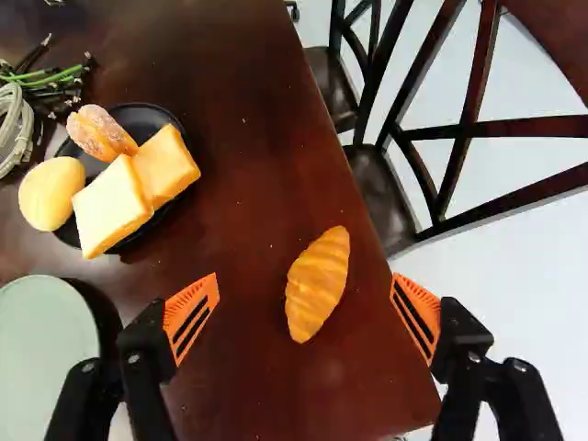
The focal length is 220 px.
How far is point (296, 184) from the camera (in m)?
0.320
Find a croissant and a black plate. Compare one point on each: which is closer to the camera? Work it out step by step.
Croissant: at (319, 284), depth ≈ 23.9 cm
Black plate: at (148, 114), depth ≈ 36.3 cm
Comparison: 23.9 < 36.3
Answer: croissant
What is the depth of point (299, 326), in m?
0.243
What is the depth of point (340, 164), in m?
0.322
